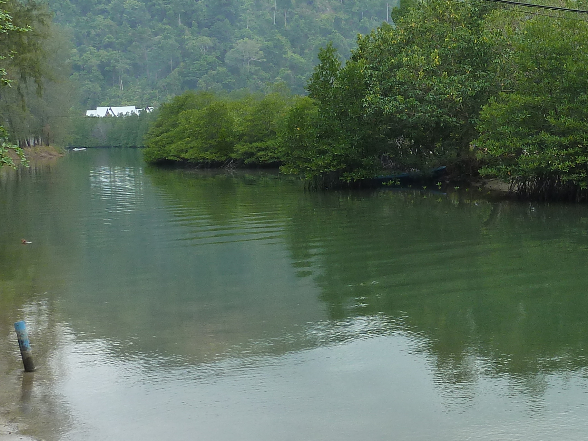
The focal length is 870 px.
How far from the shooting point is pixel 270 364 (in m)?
10.2

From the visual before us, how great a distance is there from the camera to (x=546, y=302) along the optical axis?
12781 mm

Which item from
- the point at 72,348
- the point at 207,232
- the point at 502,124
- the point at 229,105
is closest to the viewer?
the point at 72,348

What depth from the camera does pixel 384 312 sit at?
12.7m

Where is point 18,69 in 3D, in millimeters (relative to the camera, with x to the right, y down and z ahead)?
(-8235, -4616, 28158)

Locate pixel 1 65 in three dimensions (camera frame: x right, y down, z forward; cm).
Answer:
(-832, -451, 2691)

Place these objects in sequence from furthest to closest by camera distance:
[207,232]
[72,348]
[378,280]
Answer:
[207,232], [378,280], [72,348]

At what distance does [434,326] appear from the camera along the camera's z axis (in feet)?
38.3

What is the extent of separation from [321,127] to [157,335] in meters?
27.4

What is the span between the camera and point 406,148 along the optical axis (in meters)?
37.1

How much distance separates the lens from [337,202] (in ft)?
105

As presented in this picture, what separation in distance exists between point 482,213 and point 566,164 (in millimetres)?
3152

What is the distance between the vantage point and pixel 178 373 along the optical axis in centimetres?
1003

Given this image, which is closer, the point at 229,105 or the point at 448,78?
the point at 448,78

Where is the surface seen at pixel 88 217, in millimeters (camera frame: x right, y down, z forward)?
(-6382, -112, 29064)

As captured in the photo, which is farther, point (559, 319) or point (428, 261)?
point (428, 261)

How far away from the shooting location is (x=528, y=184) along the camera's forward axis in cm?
2996

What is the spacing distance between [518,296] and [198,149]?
176ft

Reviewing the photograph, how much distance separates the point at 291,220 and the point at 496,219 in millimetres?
6113

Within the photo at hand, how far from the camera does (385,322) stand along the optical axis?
1201 centimetres

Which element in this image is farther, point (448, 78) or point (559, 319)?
point (448, 78)

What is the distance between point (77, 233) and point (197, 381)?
50.8 feet

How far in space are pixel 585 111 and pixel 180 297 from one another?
641 inches
